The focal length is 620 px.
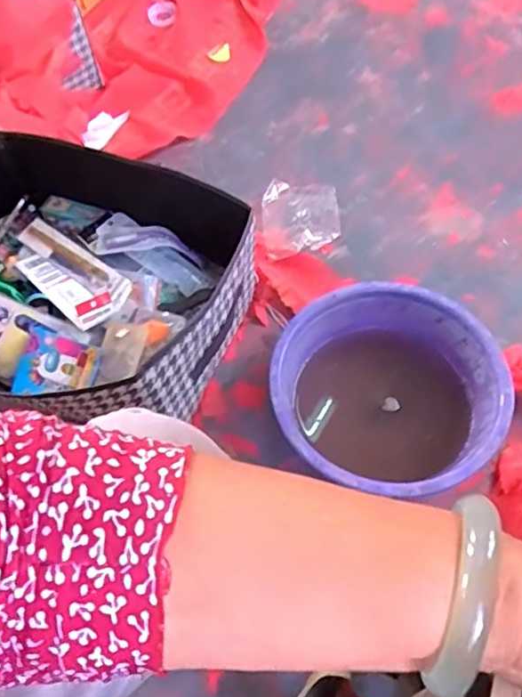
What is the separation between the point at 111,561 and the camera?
22.4 centimetres

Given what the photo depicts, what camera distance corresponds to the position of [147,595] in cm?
22.3

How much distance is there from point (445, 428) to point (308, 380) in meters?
0.202

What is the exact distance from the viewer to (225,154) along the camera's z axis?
113.4 centimetres

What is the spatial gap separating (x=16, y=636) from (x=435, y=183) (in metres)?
1.029

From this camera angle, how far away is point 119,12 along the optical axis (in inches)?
52.00

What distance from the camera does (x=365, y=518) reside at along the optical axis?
229 millimetres

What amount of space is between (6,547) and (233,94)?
1.148 metres

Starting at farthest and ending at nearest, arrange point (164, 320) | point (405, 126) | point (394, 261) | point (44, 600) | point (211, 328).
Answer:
point (405, 126), point (394, 261), point (164, 320), point (211, 328), point (44, 600)

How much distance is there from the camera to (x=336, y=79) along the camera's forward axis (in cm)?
122.9

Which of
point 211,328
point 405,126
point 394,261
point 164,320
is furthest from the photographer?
point 405,126

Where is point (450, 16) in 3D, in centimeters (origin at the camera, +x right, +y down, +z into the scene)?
(39.8, -69.5, 134.4)

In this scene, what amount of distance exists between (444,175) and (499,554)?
3.244ft

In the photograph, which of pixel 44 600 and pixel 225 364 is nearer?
pixel 44 600

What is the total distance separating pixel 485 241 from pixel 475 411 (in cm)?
35.7

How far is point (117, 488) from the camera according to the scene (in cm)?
23.5

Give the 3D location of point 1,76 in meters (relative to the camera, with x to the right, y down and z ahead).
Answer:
(-0.417, -0.436, 1.029)

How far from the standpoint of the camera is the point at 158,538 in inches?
8.89

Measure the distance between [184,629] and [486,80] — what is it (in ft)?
4.211

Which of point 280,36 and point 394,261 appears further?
point 280,36

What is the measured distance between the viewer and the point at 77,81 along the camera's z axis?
116.5 cm

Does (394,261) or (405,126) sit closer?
(394,261)

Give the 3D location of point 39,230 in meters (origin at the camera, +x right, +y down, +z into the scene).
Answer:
(-0.335, -0.177, 0.959)
